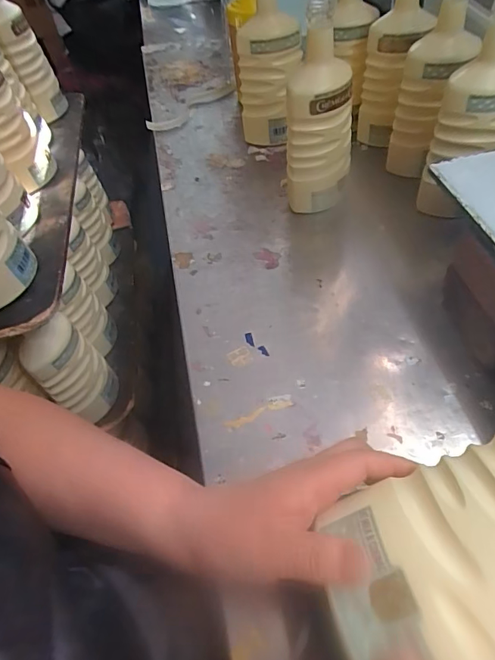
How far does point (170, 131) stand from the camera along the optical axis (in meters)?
0.73

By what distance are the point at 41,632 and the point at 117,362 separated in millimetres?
591

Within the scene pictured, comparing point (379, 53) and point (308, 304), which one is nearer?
point (308, 304)

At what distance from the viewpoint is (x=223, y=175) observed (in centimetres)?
66.9

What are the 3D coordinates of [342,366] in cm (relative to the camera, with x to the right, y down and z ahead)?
(9.8, 3.6, 44.8)

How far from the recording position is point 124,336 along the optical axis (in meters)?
0.83

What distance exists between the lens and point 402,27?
525 mm

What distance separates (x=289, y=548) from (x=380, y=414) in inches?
7.88

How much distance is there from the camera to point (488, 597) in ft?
0.69

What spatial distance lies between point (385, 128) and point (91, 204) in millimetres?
556

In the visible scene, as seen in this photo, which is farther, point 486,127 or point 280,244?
point 280,244

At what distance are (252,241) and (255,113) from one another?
0.24m

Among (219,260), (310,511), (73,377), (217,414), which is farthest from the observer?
(73,377)

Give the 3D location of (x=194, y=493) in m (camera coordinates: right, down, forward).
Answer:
(-0.034, 0.106, 0.303)

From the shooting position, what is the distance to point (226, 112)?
77.1 centimetres

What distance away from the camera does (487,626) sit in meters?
0.21

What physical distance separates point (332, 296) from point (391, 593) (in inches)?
12.99

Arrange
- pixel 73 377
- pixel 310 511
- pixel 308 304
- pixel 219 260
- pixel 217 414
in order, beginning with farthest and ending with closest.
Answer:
pixel 73 377 → pixel 219 260 → pixel 308 304 → pixel 217 414 → pixel 310 511

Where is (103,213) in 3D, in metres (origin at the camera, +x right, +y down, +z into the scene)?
(-0.297, -0.245, 0.909)

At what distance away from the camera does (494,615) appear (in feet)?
0.68

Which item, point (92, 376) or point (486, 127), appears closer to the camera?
point (486, 127)

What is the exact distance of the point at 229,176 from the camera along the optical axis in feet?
2.19

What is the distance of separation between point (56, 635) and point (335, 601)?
0.14 m
